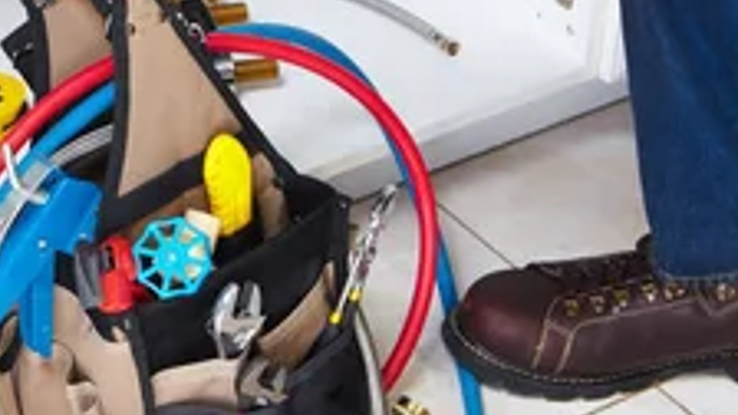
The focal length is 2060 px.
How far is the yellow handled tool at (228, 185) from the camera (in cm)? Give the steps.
Opposite edges: (225, 133), (229, 236)
True size parallel to the image plane ~ 7.6 cm
Size in the image = sqrt((229 - 225)**2 + (236 - 133)**2) = 103 px
Depth = focal length * true size / size in the image = 2060 * 7.6 / 103 = 152.0 cm
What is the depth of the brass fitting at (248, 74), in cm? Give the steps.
Opposite edges: (217, 69), (280, 73)
True size parallel to the image plane ~ 5.9 cm
Size in the image = sqrt((280 - 217)**2 + (73 - 69)**2) = 63 px
Depth = focal length * true size / size in the image = 2060 * 5.9 / 63 = 192.9 cm
